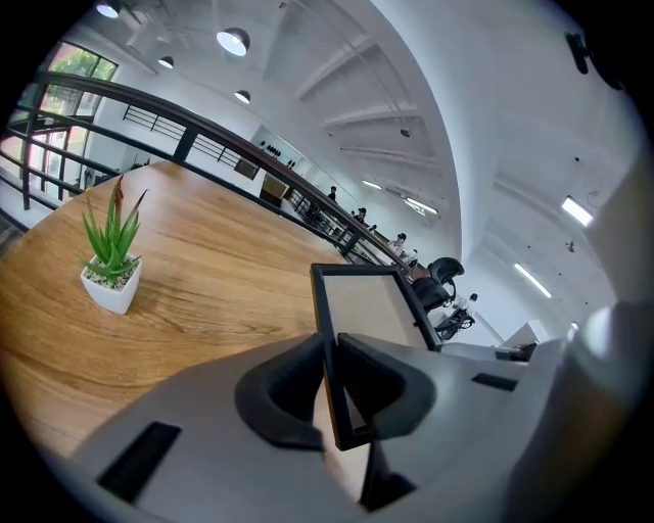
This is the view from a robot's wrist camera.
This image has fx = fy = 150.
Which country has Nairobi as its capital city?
Nairobi is the capital city of Kenya.
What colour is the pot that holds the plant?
The pot is white.
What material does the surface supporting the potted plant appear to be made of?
The surface appears to be made of wood.
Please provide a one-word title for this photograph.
Workspace
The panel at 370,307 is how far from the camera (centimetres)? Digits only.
13.5
